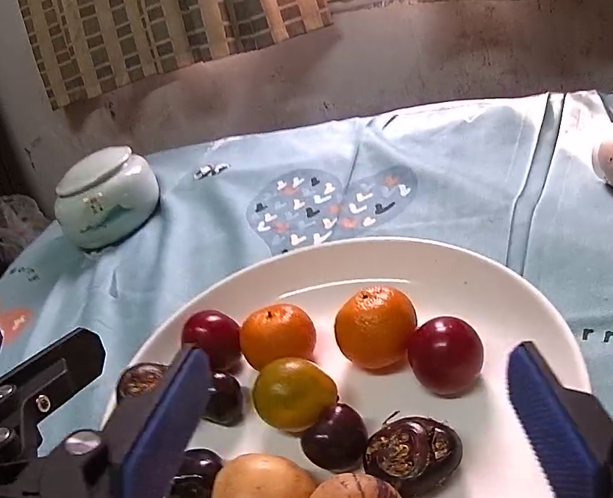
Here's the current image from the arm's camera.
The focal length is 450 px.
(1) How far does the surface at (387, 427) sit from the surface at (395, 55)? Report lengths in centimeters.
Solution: 92.0 centimeters
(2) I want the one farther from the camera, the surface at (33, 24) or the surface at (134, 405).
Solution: the surface at (33, 24)
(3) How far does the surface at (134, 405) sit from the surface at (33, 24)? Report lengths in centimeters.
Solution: 139.4 centimeters
